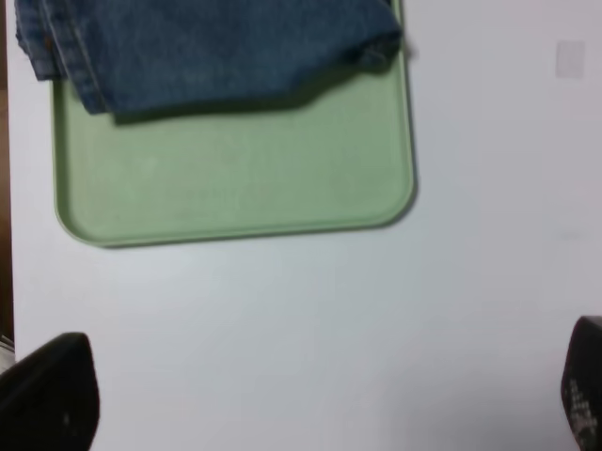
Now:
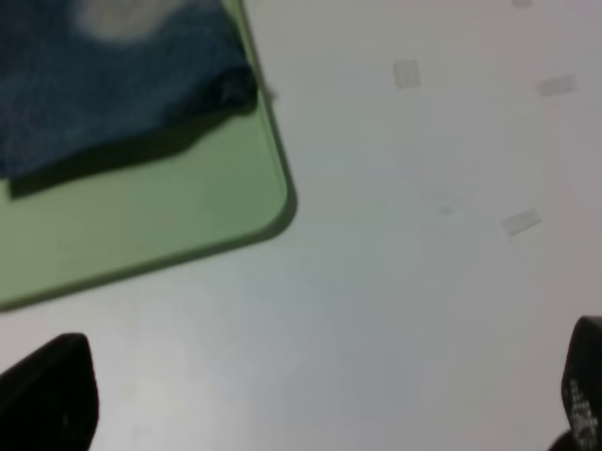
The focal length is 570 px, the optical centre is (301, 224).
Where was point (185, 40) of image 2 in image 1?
out of view
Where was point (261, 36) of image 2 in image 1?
out of view
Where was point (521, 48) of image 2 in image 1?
out of view
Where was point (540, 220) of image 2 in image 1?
out of view
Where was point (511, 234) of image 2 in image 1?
out of view
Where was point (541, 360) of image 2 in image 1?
out of view
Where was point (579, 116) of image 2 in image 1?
out of view
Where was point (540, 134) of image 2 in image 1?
out of view
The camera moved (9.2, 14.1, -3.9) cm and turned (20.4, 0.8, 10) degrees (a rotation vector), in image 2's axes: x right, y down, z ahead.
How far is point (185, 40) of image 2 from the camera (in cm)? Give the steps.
Match in image 1: out of view, so can't triangulate
Estimated depth ≈ 48.3 cm
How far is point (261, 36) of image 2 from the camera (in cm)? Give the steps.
Match in image 1: out of view, so can't triangulate
Estimated depth ≈ 52.3 cm
